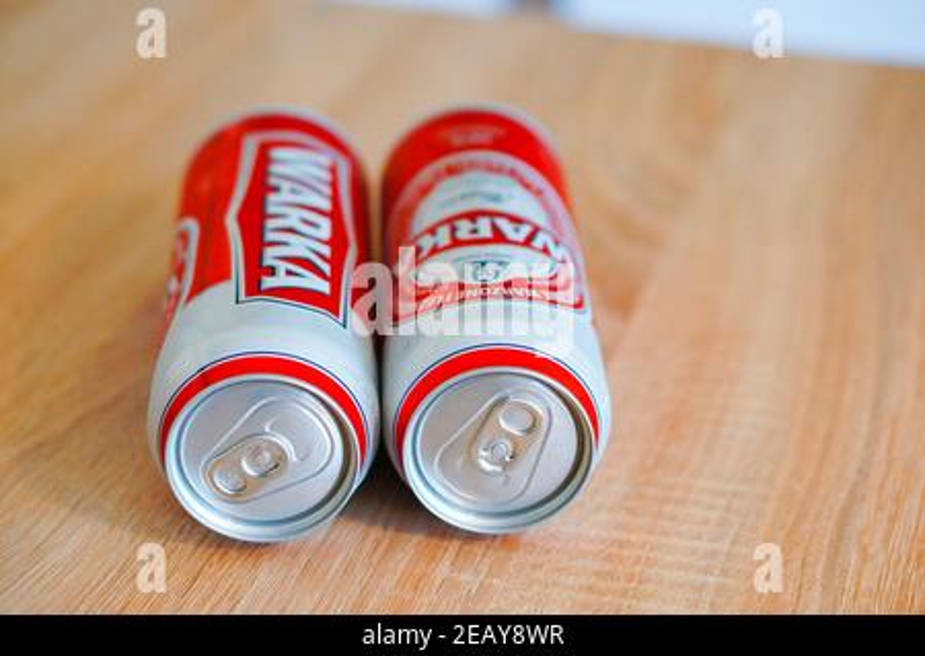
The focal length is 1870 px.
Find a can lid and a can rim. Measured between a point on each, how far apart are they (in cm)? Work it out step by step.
Can lid: at (262, 459), depth ~ 52.9 cm
Can rim: at (253, 525), depth ~ 54.4 cm
Difference in the image plane ~ 2.1 cm
Depth difference = 54.4 - 52.9 = 1.5 cm
Straight-line distance = sqrt(difference in the image plane**2 + depth difference**2) = sqrt(2.1**2 + 1.5**2) = 2.6 cm
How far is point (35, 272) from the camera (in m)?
0.67
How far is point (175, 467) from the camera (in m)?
0.53
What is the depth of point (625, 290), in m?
0.67
